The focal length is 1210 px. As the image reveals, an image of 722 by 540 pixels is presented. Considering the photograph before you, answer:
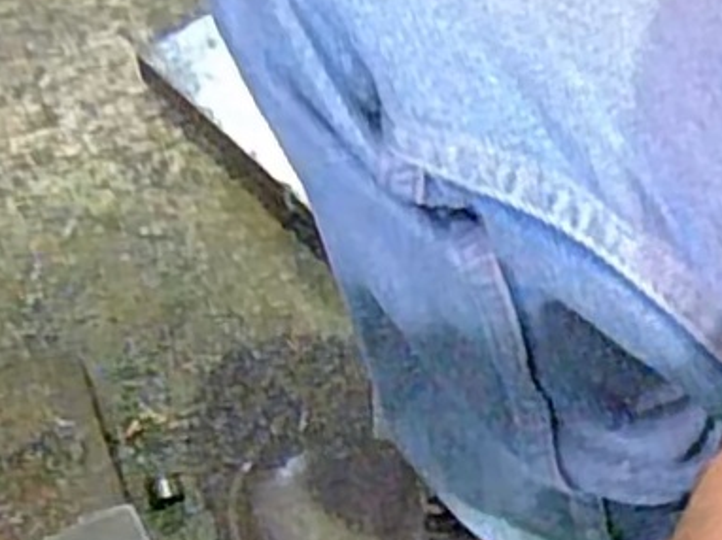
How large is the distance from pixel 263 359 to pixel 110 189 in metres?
0.17

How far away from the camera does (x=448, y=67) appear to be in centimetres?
30.6

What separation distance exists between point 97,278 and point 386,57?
1.564 feet

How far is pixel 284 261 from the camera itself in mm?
751

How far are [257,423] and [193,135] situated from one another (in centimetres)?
22.3

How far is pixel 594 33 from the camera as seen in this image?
30.3cm

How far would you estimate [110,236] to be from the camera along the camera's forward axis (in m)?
0.77

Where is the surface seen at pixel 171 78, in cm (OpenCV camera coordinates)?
(-12.3, -12.5, 79.9)

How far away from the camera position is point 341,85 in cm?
32.1

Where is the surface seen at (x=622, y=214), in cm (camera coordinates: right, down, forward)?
(6.9, -1.5, 31.9)

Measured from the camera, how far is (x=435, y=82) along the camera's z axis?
1.008ft

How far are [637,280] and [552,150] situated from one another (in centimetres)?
4.3

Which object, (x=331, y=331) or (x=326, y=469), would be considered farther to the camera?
(x=331, y=331)

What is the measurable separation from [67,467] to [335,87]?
0.36 meters

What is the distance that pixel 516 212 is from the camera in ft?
1.05

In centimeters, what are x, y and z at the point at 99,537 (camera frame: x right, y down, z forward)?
(-11.7, 11.9, 53.8)

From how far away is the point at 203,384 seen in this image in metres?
0.70

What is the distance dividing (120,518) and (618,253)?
30.6 cm

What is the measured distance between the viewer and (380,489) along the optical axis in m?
0.55
